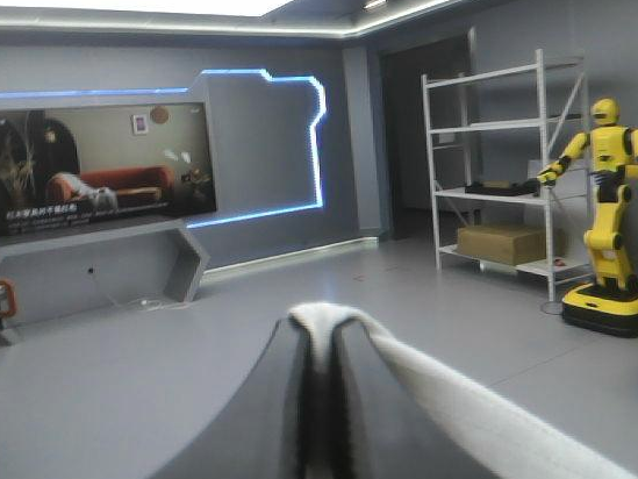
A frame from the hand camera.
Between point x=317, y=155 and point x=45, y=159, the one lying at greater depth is point x=317, y=155.
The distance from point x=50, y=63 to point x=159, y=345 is 2.3 m.
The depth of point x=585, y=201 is 4.1 m.
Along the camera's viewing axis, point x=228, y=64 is 5.0 m out.
